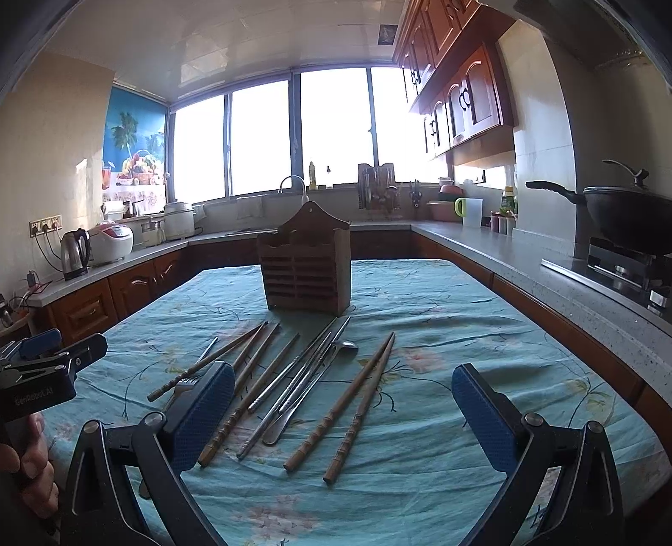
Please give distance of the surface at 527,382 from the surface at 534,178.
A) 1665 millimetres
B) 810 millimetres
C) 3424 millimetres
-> B)
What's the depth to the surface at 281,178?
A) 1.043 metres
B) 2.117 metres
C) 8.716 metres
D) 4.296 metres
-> B)
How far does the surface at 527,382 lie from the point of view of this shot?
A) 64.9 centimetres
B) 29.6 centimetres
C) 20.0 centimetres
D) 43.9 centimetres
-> C)
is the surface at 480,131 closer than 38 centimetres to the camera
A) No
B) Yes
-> A)
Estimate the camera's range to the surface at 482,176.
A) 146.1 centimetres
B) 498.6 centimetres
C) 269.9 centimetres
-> A)
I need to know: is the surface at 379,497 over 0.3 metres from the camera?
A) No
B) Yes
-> A)
